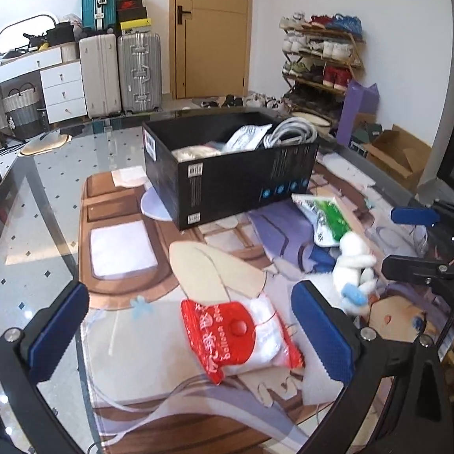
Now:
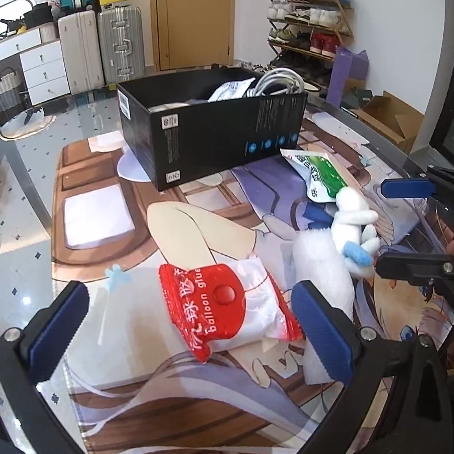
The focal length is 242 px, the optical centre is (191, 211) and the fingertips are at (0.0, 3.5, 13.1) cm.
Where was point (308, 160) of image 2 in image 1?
[316, 205]
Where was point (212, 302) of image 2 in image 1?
[227, 334]
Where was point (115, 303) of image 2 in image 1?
[139, 331]
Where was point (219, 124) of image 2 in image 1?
[238, 172]
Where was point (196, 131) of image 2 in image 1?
[217, 178]
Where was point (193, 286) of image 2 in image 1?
[212, 320]
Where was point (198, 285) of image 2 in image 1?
[216, 319]
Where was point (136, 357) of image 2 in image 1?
[156, 378]
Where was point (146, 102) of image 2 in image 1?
[170, 145]
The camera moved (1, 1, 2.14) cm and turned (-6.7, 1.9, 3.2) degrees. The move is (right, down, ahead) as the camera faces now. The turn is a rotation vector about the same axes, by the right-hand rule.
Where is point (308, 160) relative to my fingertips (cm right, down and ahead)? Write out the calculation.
Same point in image 1: (316, 205)
Lens distortion: too large to triangulate
Depth by eye ≈ 22.5 cm
Right of the camera ≈ 12.1 cm
Down from the camera ≈ -5.3 cm
From the fingertips = (right, down, depth) - fingertips = (12.1, -5.3, 22.5) - (0.0, 3.5, 13.1) = (12.1, -8.8, 9.4) cm
Between the fingers? no
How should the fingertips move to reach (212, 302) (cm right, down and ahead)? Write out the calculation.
Same point in image 1: (227, 334)
Lens distortion: too large to triangulate
Depth by eye ≈ 11.7 cm
Right of the camera ≈ 1.1 cm
Down from the camera ≈ 4.6 cm
From the fingertips = (right, down, depth) - fingertips = (1.1, 4.6, 11.7) - (0.0, 3.5, 13.1) = (1.1, 1.1, -1.4) cm
Between the fingers? yes
